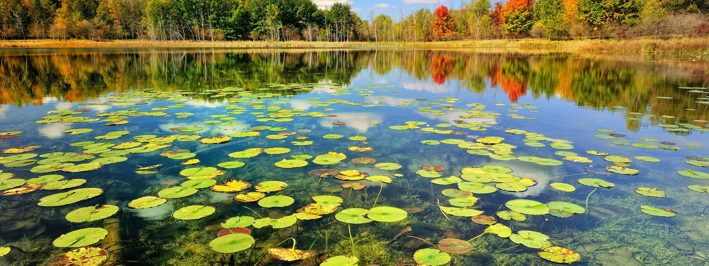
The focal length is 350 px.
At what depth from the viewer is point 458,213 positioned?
2.35 meters

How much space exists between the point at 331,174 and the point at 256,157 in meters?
0.87

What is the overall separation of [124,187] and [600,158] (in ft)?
14.1

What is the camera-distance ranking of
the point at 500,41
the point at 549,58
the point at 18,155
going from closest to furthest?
the point at 18,155 < the point at 549,58 < the point at 500,41

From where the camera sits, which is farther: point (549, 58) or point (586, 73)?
point (549, 58)

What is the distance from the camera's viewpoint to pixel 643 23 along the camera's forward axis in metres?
28.1

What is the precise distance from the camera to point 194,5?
1892 inches

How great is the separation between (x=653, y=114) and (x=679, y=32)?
28042 millimetres

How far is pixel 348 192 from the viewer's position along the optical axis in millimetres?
2719

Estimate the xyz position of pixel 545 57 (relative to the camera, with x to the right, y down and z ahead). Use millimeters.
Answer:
(11492, -4525, 21359)

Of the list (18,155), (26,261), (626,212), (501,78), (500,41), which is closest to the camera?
(26,261)

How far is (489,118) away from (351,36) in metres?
62.6

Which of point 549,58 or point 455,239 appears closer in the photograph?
point 455,239

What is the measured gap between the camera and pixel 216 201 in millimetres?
2518

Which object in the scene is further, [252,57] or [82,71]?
[252,57]

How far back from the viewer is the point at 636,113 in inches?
230

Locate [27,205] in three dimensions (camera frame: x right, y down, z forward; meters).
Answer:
(-2.22, 0.49, 2.42)

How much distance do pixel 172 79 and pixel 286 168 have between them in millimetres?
9133

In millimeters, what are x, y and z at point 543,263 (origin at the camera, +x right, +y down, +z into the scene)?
(997, 689, 1872)

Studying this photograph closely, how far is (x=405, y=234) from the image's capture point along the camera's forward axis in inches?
84.5

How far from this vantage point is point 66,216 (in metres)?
2.23

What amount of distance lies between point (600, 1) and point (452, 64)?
98.6 feet

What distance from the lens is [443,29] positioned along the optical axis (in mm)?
62500
